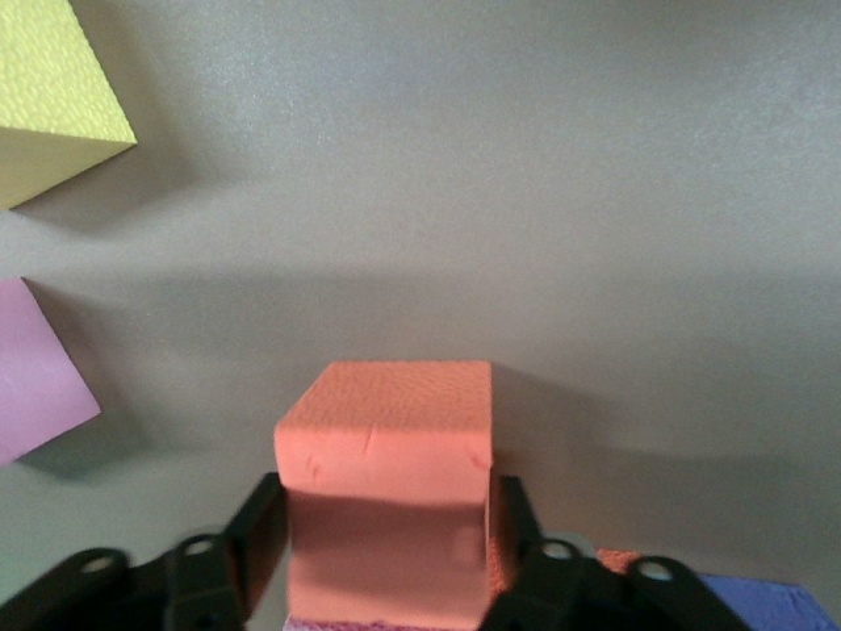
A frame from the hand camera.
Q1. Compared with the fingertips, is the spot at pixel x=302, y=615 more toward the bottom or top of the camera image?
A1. Bottom.

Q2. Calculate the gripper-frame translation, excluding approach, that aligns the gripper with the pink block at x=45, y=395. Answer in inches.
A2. 5.2 inches to the left / 1.3 inches up.

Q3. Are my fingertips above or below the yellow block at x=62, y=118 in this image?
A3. Below.

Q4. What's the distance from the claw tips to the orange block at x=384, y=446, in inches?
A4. 1.6 inches.

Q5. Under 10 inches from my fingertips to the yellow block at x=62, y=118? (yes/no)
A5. Yes.

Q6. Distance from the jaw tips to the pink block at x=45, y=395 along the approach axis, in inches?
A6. 1.1 inches.

